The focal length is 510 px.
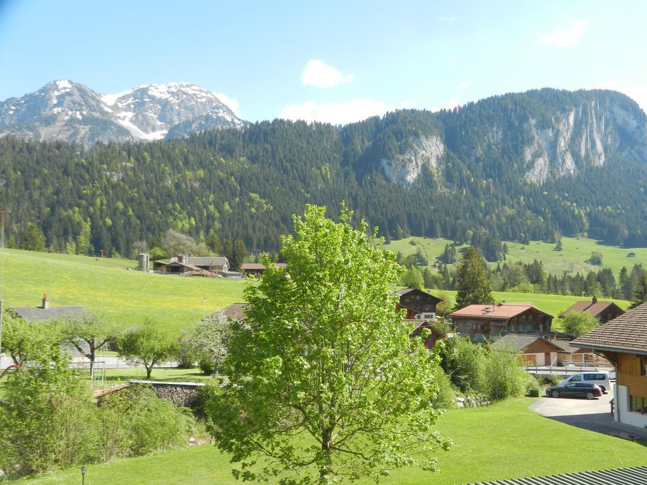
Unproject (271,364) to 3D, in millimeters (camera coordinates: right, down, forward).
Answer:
(-1343, 3135, 13266)

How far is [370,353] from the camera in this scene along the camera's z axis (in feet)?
49.5

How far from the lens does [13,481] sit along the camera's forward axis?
23828 millimetres

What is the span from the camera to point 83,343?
2041 inches

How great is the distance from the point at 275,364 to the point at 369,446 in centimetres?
447

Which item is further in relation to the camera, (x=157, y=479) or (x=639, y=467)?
(x=157, y=479)

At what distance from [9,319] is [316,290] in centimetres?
3780

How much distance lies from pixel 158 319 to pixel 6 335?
32.2m

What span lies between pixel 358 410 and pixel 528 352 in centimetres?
5854

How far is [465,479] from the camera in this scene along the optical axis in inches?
834

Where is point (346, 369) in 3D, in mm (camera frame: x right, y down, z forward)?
(690, 3792, 15406)

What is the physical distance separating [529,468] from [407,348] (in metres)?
11.3

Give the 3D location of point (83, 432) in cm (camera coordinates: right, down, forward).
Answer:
(-1240, 979, 2655)

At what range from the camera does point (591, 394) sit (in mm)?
41000

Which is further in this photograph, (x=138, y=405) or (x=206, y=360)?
(x=206, y=360)

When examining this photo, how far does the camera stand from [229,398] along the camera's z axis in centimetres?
1533

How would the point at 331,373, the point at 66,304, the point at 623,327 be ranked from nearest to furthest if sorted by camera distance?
the point at 331,373, the point at 623,327, the point at 66,304

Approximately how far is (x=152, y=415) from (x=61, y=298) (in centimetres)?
5474

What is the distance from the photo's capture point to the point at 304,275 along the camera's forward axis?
1531 centimetres

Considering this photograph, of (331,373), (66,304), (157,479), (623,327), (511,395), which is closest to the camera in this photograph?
(331,373)

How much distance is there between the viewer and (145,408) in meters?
32.0

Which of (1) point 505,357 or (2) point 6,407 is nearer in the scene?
(2) point 6,407

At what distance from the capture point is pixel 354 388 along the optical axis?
598 inches
